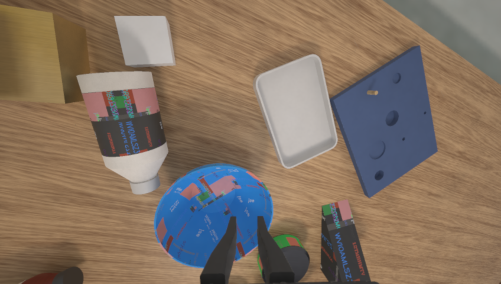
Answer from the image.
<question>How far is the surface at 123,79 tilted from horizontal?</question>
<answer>approximately 25 deg</answer>
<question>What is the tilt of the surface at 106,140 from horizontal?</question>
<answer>approximately 28 deg</answer>
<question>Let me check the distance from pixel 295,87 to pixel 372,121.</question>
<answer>approximately 5.6in</answer>
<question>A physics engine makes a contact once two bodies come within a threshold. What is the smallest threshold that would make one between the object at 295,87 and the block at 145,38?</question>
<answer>approximately 3.8in</answer>
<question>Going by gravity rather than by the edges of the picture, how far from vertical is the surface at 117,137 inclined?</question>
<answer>approximately 83 deg</answer>
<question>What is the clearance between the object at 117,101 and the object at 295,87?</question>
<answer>approximately 4.5in</answer>
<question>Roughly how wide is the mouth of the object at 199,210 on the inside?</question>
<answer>approximately 5.2in</answer>
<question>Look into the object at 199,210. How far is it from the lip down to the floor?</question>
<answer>approximately 2.3in</answer>
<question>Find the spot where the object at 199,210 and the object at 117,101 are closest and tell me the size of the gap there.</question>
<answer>approximately 0.5in</answer>
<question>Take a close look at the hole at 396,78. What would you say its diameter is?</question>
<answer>approximately 0.6in</answer>
